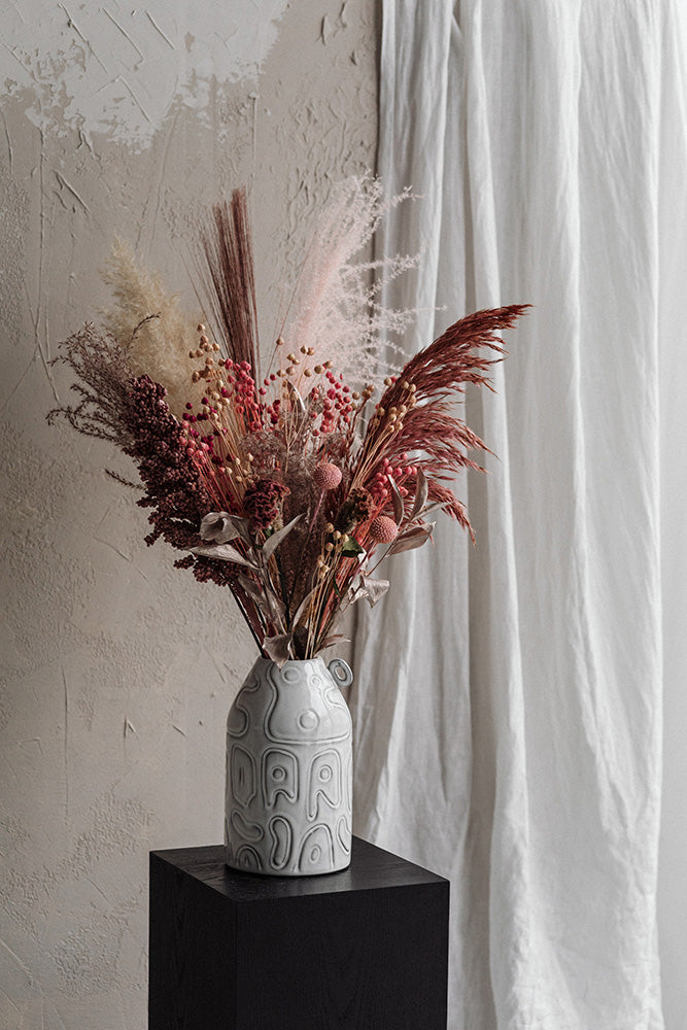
distance the dried flower arrangement @ (283, 426) to the rust-colored pampas grass @ (434, 407) ... 0.7 ft
relative depth the spot at (80, 804) wrt the white ceramic vase @ (288, 770) ... 1.0 ft
camera depth of the spot at (428, 801) ... 7.5 ft
the rust-colored pampas grass @ (434, 407) z-depth ... 6.4 ft
camera range to the dried flower arrangement @ (283, 426) ... 6.1 ft
